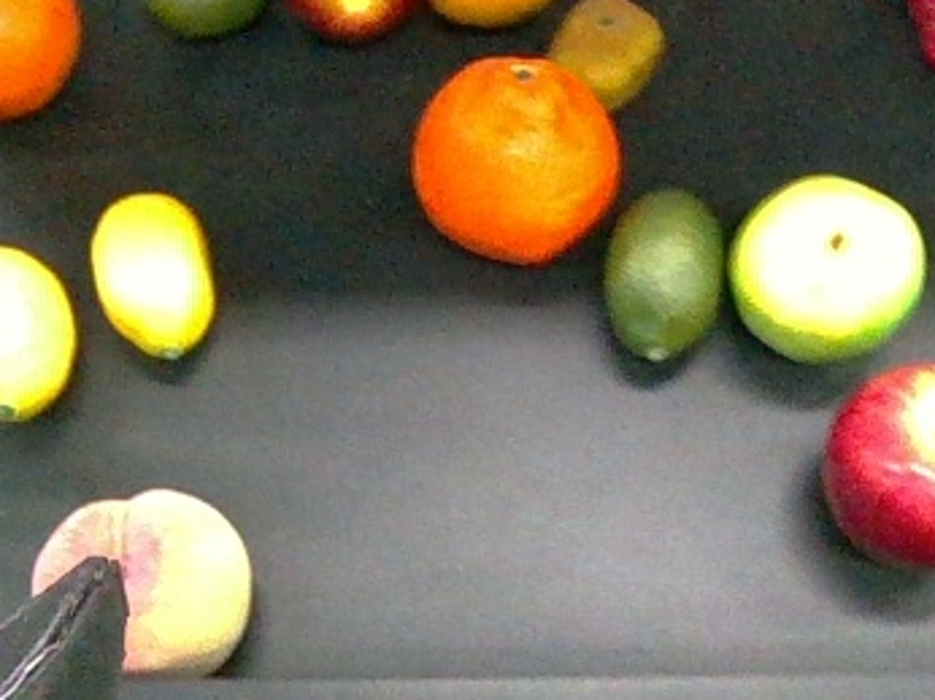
**Question:** Which way should the gripper drift, left or right, to bump into the pale peach?
**Answer:** left

**Question:** Is the smaller oval yellow fruit at (x=152, y=268) neither right of the centre nor in the exact middle of the photo?
**Answer:** yes

**Question:** If pixel rows were numbered from the bottom of the photo upward, which of the pale peach or the smaller oval yellow fruit at (x=152, y=268) would sit on a higher-numbered row?
**Answer:** the smaller oval yellow fruit

